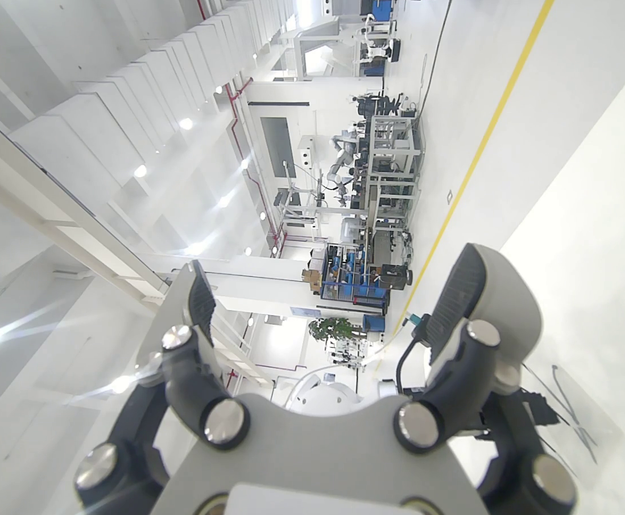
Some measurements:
(1) How much greater is the camera distance to point (398, 260) than to point (563, 314) in m?
Solution: 4.4 m
(2) between point (465, 167) and point (45, 141) which is further from camera
Solution: Point (45, 141)
(3) Is the camera more than 8.4 m away from point (68, 109)?
Solution: No
(4) How far back from the lens is point (561, 80) in m?
Solution: 1.2 m
(5) Tell me how far into the scene point (560, 86) sits, measured from the camera. (in m)
Solution: 1.2 m
(6) What's the length of the vector from point (561, 80) to point (45, 141) in m?
Solution: 5.3 m
(7) Say how far point (465, 167) is from point (563, 314). (in m)
Solution: 2.4 m
